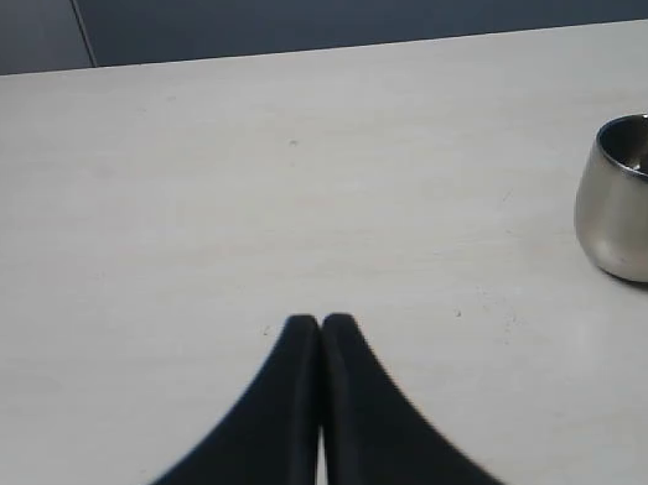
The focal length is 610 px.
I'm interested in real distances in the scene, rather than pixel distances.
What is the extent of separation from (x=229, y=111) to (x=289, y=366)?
0.526 metres

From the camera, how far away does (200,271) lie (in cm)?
41.1

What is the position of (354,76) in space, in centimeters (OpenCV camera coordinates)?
(3.3, -17.6, 63.5)

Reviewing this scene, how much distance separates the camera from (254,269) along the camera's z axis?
40.9 cm

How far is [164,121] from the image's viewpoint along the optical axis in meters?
0.582

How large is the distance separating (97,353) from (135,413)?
0.053 metres

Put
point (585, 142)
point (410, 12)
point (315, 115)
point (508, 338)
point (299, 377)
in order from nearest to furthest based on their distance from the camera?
1. point (299, 377)
2. point (508, 338)
3. point (585, 142)
4. point (315, 115)
5. point (410, 12)

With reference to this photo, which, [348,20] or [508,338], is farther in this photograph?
[348,20]

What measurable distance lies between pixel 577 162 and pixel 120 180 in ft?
1.215

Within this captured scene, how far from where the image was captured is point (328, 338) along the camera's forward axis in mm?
106

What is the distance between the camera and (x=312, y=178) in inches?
19.30

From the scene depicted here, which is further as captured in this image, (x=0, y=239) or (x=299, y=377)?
(x=0, y=239)

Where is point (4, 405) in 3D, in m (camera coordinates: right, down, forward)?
(-0.173, 0.088, 0.338)

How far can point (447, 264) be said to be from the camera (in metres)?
0.399

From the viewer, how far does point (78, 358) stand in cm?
35.9

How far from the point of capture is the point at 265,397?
0.086 metres

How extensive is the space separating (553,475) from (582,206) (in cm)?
16.7

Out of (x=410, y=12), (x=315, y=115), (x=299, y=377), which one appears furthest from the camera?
(x=410, y=12)

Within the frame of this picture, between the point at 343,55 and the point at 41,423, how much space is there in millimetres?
500

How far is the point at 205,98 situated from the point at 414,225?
296 mm

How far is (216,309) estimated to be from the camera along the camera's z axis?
383 millimetres

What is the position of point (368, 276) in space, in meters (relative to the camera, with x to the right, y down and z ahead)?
(0.029, 0.022, 0.396)

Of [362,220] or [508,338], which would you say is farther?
[362,220]
